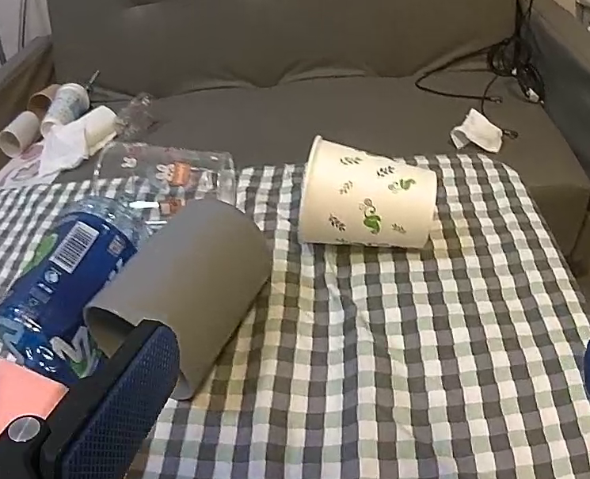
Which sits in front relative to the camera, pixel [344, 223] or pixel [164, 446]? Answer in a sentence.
Pixel [164, 446] is closer.
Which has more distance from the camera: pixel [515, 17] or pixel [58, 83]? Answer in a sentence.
The farther one is pixel [58, 83].
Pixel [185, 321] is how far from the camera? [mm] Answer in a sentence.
It's 234 mm away.
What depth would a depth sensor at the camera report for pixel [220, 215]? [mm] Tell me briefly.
Maybe 277 mm.
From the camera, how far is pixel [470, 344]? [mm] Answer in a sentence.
Its depth is about 260 mm.
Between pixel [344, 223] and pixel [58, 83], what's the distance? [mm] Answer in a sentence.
That's roughly 1152 mm.
